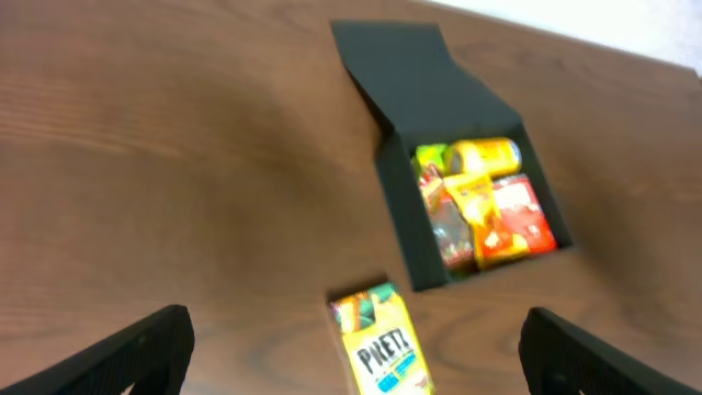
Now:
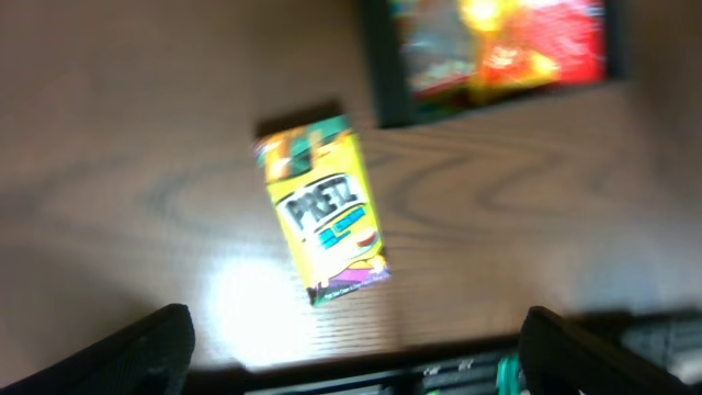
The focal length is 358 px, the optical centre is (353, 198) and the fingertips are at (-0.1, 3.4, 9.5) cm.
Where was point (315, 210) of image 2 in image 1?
[380, 356]
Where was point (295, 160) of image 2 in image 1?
[363, 315]
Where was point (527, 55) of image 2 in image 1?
[506, 236]
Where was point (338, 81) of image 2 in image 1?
[381, 259]
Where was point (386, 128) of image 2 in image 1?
[422, 291]
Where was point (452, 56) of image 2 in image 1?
[461, 239]
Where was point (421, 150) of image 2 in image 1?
[447, 309]
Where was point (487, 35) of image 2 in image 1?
[480, 225]
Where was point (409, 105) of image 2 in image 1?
[444, 269]
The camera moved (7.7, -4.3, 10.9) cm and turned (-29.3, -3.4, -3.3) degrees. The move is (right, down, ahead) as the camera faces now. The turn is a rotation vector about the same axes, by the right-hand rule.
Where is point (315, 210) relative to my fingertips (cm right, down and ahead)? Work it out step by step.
In image 1: (380, 356)
Lens distortion: small
Corrected for the turn = (380, 356) rotated by (29.3, 3.4, 3.3) degrees = (395, 166)
Disparity in x = 395 − 315 = 80 px
Pixels from centre = 395 − 353 = 42 px
Depth = (focal length × move right − pixels from centre × move ahead) ÷ disparity = (358 × 7.7 − 42 × 10.9) ÷ 80 = (2756.6 − 457.8) ÷ 80 = 2298.8 ÷ 80 = 28.7 cm
Right of the camera = (x − centre x) × depth ÷ focal length = (315 − 353) × 28.7 ÷ 358 = -3.0 cm
Down from the camera = (y − centre y) × depth ÷ focal length = (210 − 198) × 28.7 ÷ 358 = 1.0 cm
Offset = (right, down, depth) − fingertips = (-3.0, 1.0, 28.7) − (-0.1, 3.4, 9.5) = (-2.9, -2.4, 19.2) cm
If I closed now, would that point be between the fingertips? no
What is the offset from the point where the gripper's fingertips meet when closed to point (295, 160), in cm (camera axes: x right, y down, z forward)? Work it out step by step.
In image 1: (363, 315)
Lens distortion: small
Corrected for the turn = (363, 315) rotated by (29.3, 3.4, 3.3) degrees = (383, 128)
Disparity in x = 383 − 295 = 88 px
Pixels from centre = 383 − 353 = 30 px
Depth = (focal length × move right − pixels from centre × move ahead) ÷ disparity = (358 × 7.7 − 30 × 10.9) ÷ 88 = (2756.6 − 327) ÷ 88 = 2429.6 ÷ 88 = 27.6 cm
Right of the camera = (x − centre x) × depth ÷ focal length = (295 − 353) × 27.6 ÷ 358 = -4.5 cm
Down from the camera = (y − centre y) × depth ÷ focal length = (160 − 198) × 27.6 ÷ 358 = -2.9 cm
Offset = (right, down, depth) − fingertips = (-4.5, -2.9, 27.6) − (-0.1, 3.4, 9.5) = (-4.4, -6.3, 18.1) cm
If I closed now, would that point be between the fingertips? no
